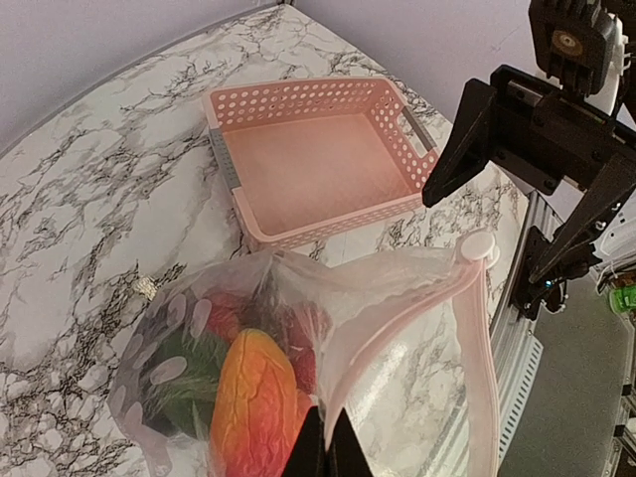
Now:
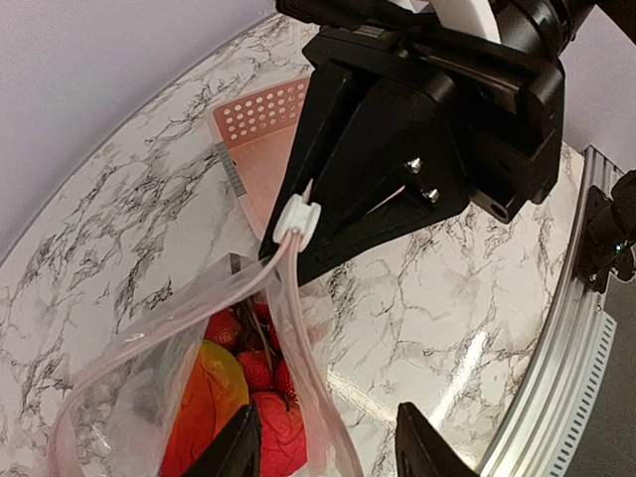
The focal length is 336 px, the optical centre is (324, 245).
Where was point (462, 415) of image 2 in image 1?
[413, 417]
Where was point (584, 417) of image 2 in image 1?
[513, 426]
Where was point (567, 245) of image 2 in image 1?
[507, 277]
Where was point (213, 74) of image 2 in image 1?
[200, 53]
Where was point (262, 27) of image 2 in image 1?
[254, 17]
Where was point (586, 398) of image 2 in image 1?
[515, 409]
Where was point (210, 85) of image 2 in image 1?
[195, 65]
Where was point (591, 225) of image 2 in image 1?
[530, 260]
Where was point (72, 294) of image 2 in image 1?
[22, 265]
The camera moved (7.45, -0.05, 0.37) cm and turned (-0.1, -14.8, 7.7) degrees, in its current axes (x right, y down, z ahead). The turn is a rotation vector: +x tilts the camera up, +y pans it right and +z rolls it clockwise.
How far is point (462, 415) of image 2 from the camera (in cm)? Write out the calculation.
Match in image 1: (413, 417)
Lens distortion: too large to triangulate
Depth by eye: about 32.6 cm
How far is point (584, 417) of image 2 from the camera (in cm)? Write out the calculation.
Match in image 1: (513, 426)
Lens distortion: too large to triangulate
Depth by eye: about 31.6 cm
